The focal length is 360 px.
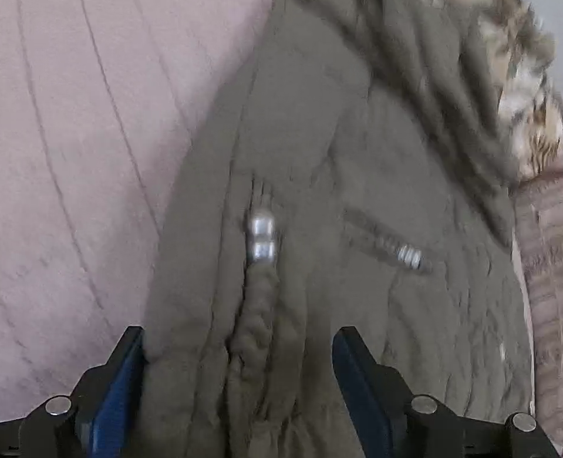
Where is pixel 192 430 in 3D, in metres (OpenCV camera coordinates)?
(-0.024, 0.057, 0.089)

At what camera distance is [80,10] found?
0.435 ft

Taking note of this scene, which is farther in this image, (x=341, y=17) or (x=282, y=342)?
(x=341, y=17)

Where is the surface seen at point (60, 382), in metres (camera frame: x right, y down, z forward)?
(-0.071, 0.050, 0.094)

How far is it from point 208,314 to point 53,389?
2.31 inches

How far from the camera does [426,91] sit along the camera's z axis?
12.05 inches

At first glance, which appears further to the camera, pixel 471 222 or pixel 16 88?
pixel 471 222

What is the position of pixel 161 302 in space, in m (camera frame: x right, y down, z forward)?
(-0.037, 0.023, 0.106)

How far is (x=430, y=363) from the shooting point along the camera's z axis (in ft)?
0.64

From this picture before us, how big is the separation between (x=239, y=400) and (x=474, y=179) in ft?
1.26

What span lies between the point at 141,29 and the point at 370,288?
0.18 m

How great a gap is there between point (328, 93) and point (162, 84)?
0.10 meters

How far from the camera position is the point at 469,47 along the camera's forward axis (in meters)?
0.34

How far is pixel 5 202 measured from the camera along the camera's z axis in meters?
0.10

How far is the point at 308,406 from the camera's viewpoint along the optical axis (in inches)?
4.44

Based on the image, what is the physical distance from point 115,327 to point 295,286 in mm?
65

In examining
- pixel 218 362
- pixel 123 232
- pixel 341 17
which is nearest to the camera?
pixel 218 362

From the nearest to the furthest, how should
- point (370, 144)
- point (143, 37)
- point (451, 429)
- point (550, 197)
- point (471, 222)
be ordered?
point (451, 429)
point (143, 37)
point (370, 144)
point (471, 222)
point (550, 197)

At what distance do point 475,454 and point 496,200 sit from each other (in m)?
0.44

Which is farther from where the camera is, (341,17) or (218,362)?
(341,17)

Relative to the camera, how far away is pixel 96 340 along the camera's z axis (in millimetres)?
107

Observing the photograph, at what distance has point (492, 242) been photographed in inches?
16.07

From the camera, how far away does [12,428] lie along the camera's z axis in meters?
0.06
